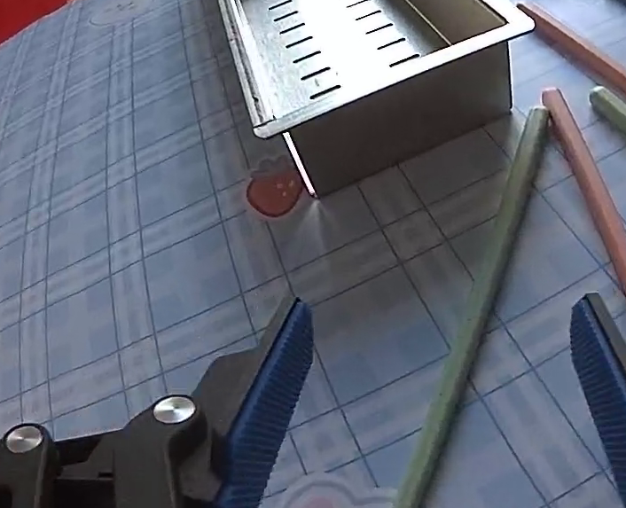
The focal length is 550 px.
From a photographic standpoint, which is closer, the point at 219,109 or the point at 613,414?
the point at 613,414

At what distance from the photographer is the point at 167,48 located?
29.8cm

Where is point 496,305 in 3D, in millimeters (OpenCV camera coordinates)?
(52, 16, 150)

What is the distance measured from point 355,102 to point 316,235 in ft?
0.158

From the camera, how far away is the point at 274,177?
20.7 centimetres

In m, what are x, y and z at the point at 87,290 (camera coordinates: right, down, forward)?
(-0.091, 0.017, 0.205)

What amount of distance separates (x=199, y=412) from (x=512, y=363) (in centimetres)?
9.0

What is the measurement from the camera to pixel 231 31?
0.204 metres

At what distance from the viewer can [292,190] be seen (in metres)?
0.201

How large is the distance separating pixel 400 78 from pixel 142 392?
130 millimetres

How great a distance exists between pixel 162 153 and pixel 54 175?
7.1cm

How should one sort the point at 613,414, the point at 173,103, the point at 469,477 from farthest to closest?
1. the point at 173,103
2. the point at 469,477
3. the point at 613,414

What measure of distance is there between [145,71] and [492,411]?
25.4cm

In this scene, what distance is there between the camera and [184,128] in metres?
0.245

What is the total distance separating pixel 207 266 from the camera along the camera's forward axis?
193mm

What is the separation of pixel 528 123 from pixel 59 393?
0.642ft

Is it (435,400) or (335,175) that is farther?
(335,175)

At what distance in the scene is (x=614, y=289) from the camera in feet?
0.456

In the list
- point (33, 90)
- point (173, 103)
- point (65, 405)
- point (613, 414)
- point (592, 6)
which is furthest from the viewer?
point (33, 90)

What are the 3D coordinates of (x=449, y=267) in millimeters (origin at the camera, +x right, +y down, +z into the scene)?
(41, 4, 162)

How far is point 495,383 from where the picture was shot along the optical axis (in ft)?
0.452

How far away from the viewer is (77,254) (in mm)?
219

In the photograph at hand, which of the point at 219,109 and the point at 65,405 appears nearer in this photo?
the point at 65,405
